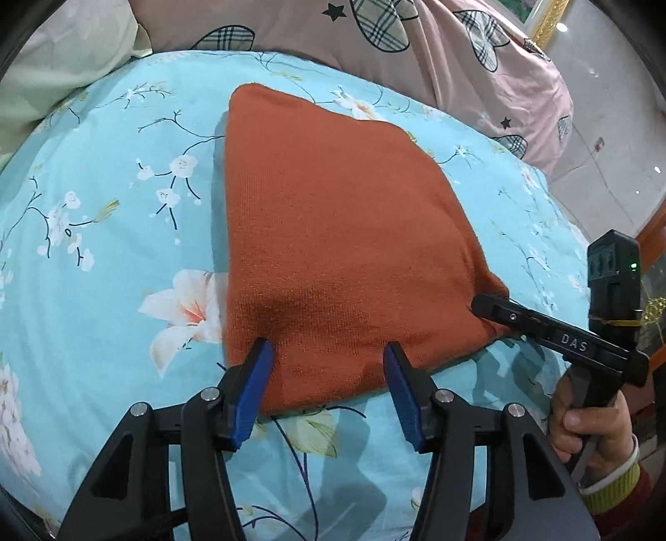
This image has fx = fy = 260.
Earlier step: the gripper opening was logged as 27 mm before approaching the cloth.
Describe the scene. A folded rust-coloured cloth lies on light blue fabric printed with flowers and branches. Black gripper jaws with blue pads reach in from the bottom, and a hand at the right holds another black gripper-like device by the cloth's edge. Pink patterned fabric and a pale grey floor are visible behind.
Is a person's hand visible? Yes, at the right.
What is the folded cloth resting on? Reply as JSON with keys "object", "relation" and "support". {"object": "folded cloth", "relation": "on", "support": "floral fabric"}
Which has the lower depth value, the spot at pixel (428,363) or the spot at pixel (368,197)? spot at pixel (428,363)
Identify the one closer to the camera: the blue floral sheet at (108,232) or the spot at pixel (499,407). blue floral sheet at (108,232)
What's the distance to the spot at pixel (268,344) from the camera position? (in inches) 4.3
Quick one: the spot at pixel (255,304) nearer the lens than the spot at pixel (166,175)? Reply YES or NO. YES.
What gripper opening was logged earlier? 27 mm
